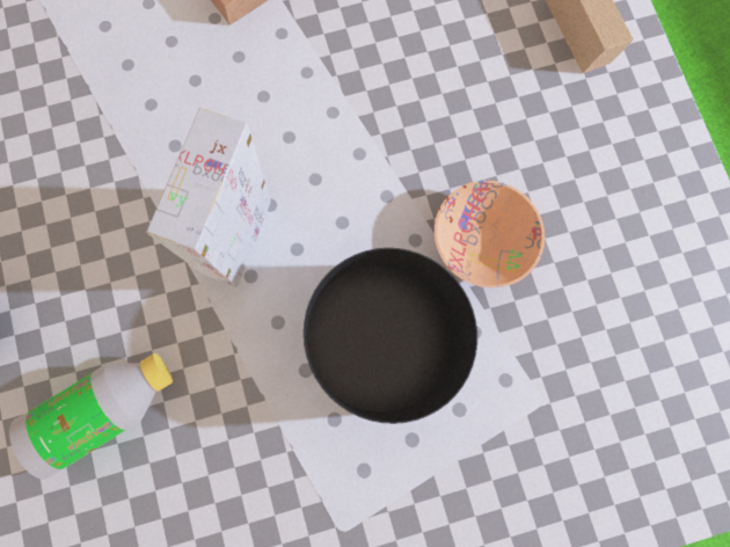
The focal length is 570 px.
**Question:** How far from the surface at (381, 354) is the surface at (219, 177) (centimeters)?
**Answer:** 24.7 cm

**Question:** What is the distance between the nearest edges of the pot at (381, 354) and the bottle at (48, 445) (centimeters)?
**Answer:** 12.1 cm

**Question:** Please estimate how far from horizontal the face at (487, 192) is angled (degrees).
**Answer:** 48 degrees

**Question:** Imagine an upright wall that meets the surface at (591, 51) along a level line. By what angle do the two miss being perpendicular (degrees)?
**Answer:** 90 degrees

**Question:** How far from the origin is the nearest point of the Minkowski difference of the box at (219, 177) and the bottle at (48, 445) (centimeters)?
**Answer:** 8.1 cm

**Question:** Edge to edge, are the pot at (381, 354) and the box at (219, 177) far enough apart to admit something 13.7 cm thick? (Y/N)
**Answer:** N

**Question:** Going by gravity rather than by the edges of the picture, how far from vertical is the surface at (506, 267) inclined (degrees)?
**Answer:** 46 degrees

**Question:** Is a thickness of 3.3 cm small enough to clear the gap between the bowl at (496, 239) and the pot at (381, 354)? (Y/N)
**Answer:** N

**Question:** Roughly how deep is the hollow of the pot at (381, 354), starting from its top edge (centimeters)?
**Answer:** 8.3 cm

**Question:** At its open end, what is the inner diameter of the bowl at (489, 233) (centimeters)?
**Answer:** 9.5 cm

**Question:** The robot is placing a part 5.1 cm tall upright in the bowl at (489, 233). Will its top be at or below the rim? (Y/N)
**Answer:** N

